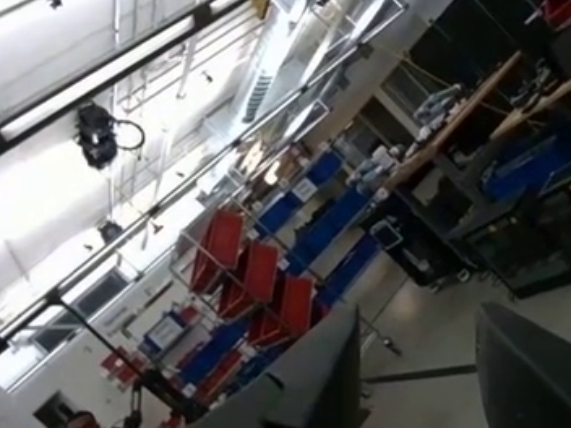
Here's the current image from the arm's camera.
For this image, determine the depth of point (406, 158).
about 368 cm
distance from point (219, 190) to point (216, 60)?
about 117 cm
Compared with point (52, 47), is point (219, 190) closer to the camera?
no
